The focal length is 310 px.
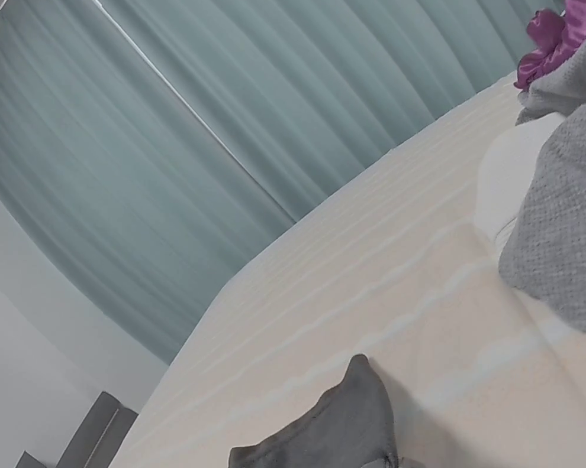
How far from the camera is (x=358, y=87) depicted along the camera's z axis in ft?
4.01

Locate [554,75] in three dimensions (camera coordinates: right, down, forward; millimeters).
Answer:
(166, -123, 156)

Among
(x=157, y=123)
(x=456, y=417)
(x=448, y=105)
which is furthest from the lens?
(x=157, y=123)

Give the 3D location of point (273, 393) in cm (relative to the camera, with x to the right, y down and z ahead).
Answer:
(-2.3, 14.2, 26.0)

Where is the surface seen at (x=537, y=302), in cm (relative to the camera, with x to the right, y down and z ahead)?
(11.8, 2.9, 11.5)

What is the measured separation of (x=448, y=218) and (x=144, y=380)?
8.520ft

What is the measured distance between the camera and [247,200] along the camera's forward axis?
156.8 centimetres

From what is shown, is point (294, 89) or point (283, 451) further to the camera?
point (294, 89)

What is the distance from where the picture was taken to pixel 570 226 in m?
0.10

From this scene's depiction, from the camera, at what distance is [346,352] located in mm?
220

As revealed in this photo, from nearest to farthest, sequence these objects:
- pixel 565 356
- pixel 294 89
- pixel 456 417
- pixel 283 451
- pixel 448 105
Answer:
pixel 565 356, pixel 456 417, pixel 283 451, pixel 448 105, pixel 294 89

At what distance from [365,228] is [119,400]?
2.43 m

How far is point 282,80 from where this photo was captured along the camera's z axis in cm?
130.0

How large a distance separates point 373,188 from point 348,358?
19.18 inches

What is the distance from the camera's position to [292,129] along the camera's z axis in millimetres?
1368

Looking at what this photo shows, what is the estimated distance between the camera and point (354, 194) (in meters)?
0.76

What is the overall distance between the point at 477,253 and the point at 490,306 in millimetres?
59

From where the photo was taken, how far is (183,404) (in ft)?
1.58

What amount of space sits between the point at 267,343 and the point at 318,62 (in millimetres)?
1202

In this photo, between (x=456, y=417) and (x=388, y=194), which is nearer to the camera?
(x=456, y=417)

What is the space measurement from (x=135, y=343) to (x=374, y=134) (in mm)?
2283

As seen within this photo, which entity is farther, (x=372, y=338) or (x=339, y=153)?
(x=339, y=153)

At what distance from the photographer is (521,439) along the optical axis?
0.240ft
